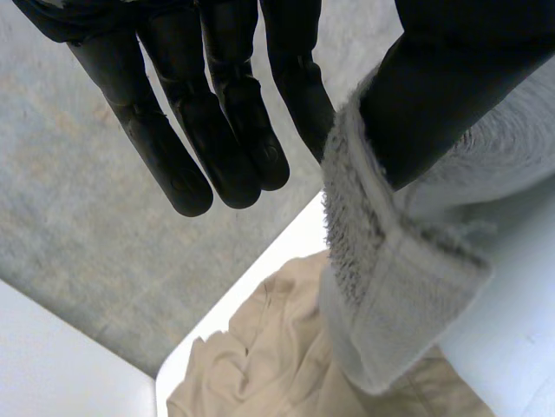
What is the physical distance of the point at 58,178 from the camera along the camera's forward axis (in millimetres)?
582

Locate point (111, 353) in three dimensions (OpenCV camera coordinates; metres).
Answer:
(-0.316, 0.268, 0.640)

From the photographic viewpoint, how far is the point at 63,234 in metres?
0.598

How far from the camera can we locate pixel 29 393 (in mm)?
427

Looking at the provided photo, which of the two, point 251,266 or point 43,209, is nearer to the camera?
point 43,209

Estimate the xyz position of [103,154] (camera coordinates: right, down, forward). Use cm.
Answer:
(-31.1, -10.2, 60.2)

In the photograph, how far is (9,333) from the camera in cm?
48.2

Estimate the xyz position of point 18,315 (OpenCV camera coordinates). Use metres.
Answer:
(-0.405, 0.163, 0.526)

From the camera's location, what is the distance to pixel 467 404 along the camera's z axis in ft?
0.862

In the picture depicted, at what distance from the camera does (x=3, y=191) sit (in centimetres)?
55.5

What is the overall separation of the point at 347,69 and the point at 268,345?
60.5cm

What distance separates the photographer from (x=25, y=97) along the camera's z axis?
0.548m

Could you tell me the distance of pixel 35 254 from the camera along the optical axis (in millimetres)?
586

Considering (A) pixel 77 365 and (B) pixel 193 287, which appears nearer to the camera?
(A) pixel 77 365

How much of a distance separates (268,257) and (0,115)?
524mm

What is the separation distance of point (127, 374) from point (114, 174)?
0.366 metres

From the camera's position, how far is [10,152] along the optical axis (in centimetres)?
55.1

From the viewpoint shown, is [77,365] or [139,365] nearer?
[77,365]

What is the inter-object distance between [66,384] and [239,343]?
0.257 meters

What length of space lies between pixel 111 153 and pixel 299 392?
503mm

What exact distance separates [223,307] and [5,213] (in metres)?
0.414
